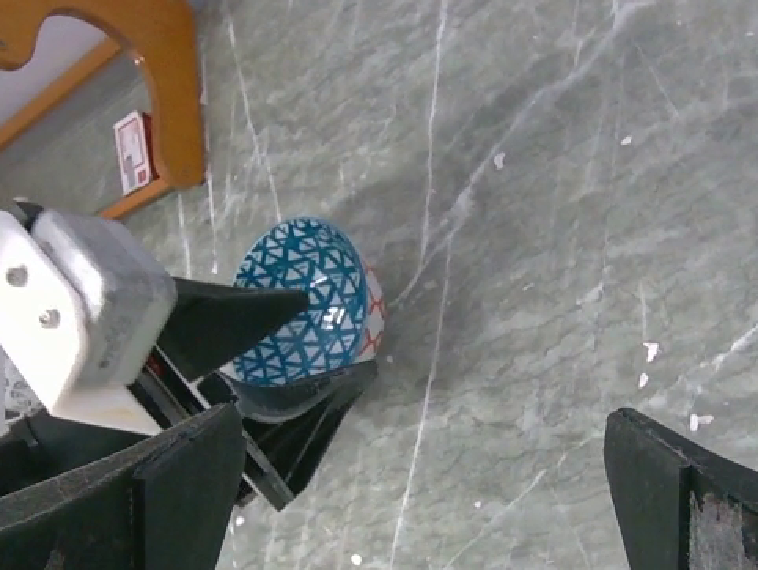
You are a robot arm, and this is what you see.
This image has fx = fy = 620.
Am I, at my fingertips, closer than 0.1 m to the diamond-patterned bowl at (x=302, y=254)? No.
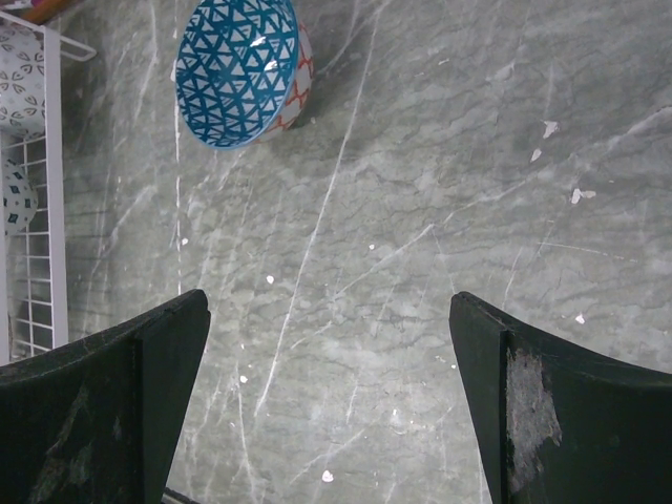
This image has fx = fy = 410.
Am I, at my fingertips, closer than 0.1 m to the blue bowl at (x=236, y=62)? No.
